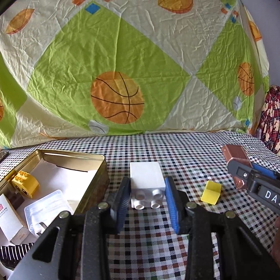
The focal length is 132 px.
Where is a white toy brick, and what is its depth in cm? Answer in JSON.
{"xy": [147, 184], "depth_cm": 11.5}
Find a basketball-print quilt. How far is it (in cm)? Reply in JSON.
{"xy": [116, 86], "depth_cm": 33.6}
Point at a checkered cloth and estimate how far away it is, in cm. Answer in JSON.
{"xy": [151, 237], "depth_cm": 14.5}
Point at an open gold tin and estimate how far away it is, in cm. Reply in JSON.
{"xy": [99, 170], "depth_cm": 19.4}
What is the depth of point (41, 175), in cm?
21.5
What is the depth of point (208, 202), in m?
0.194
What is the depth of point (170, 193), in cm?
9.4
